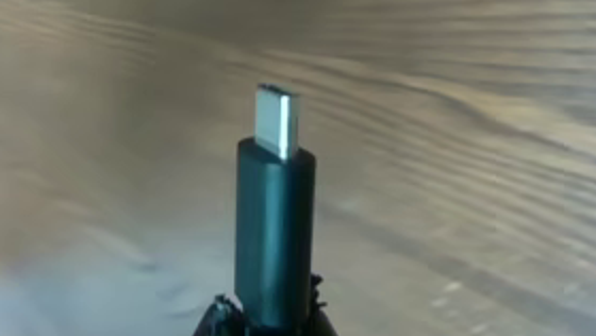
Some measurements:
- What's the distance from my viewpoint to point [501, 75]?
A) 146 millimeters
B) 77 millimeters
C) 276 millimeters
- C
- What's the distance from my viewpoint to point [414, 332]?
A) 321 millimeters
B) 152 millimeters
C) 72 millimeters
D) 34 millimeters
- A
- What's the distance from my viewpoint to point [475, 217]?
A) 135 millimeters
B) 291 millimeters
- B
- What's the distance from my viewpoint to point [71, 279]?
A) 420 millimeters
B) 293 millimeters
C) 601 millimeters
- C
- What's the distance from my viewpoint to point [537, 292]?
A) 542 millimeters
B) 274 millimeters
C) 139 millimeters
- B
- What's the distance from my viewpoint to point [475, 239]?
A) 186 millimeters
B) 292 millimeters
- B
